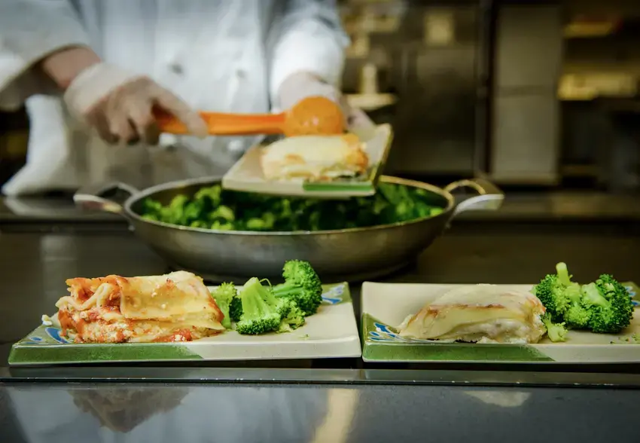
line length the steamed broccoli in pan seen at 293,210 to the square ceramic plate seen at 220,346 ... 30.9 centimeters
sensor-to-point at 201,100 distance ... 187.6 centimeters
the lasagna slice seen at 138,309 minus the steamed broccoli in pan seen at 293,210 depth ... -26.3 centimeters
